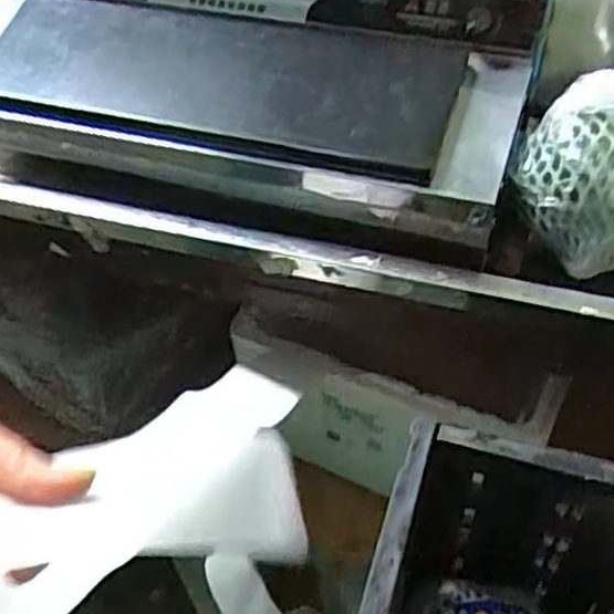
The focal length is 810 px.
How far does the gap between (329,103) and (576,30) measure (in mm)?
484

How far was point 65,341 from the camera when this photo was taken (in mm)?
894

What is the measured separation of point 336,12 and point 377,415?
0.37 meters

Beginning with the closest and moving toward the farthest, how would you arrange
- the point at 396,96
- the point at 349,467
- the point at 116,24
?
the point at 396,96
the point at 116,24
the point at 349,467

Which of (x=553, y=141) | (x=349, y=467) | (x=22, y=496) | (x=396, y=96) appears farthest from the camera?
(x=349, y=467)

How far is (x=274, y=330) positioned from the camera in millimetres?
754

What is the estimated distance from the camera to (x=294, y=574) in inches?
48.11

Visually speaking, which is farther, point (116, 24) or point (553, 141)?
point (116, 24)

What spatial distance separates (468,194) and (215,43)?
279mm

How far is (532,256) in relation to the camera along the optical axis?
0.69m

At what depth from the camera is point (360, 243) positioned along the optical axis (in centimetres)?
65.6

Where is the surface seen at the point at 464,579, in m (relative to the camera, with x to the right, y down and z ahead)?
(0.118, 0.205, 0.607)

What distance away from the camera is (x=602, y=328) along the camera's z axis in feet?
1.97

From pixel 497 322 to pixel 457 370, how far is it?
0.08m

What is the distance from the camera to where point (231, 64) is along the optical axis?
2.322 ft

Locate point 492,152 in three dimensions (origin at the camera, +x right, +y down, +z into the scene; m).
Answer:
(0.139, -0.115, 0.617)

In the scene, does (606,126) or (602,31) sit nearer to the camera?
(606,126)

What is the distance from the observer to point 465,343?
668 mm

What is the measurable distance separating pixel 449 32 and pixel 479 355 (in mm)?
270

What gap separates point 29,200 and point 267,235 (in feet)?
0.71

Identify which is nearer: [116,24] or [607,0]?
[116,24]

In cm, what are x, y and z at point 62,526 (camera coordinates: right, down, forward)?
(-9.7, 8.7, 31.7)

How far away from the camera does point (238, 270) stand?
0.68 meters
